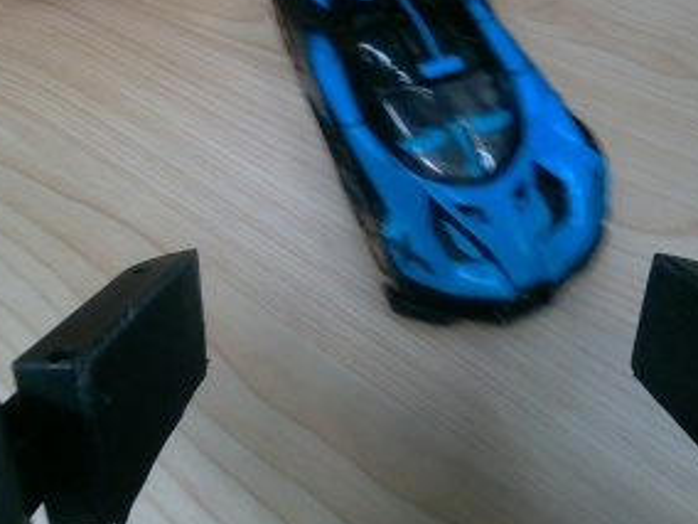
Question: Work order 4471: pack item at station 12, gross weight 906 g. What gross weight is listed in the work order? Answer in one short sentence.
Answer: The listed gross weight is 906 g.

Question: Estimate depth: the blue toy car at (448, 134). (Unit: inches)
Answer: 5.6 inches.

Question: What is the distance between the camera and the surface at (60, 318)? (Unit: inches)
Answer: 6.1 inches.

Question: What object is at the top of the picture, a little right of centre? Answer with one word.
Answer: Car

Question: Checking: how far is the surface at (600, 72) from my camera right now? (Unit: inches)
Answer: 7.2 inches.

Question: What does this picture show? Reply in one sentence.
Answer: A blue and black toy car sits on a light wood-grain surface, with dark gripper jaws visible at the left and right edges.

